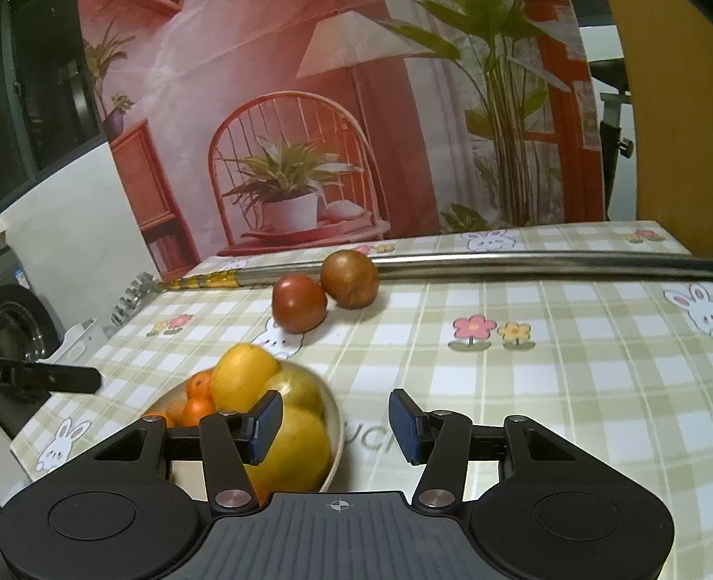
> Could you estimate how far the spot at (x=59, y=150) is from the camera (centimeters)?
The camera is 128.9 centimetres from the spot at (x=59, y=150).
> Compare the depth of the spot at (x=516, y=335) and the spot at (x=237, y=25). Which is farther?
The spot at (x=237, y=25) sits farther back.
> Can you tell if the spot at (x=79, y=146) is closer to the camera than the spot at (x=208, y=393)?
no
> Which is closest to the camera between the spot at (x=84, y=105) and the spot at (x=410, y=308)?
the spot at (x=410, y=308)
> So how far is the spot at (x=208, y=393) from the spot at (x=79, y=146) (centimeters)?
They're about 150.2 centimetres apart.
